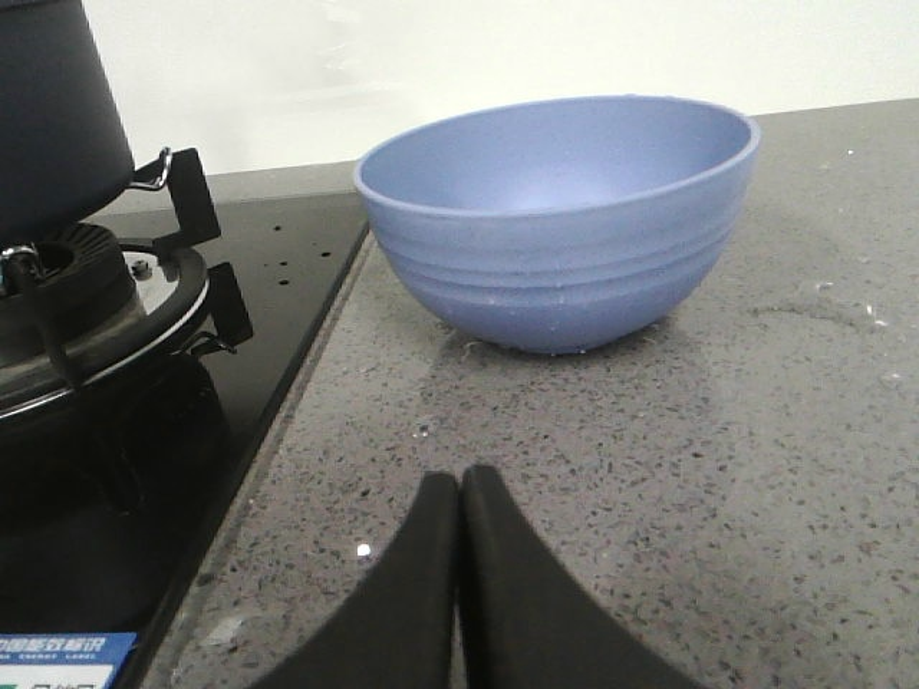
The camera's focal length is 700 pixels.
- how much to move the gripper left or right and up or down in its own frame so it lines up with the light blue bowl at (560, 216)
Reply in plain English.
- Aligning the claw with the light blue bowl at (560, 216) in the end effector's frame takes 29 millimeters to the right and 30 millimeters up.
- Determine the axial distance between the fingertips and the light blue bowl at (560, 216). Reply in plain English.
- The approach-axis offset between the TCP and the light blue bowl is 103 millimeters.
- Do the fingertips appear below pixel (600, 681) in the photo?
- No.
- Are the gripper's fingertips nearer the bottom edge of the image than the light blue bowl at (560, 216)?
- Yes.
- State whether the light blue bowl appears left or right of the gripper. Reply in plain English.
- To center on the light blue bowl, the arm must translate right.
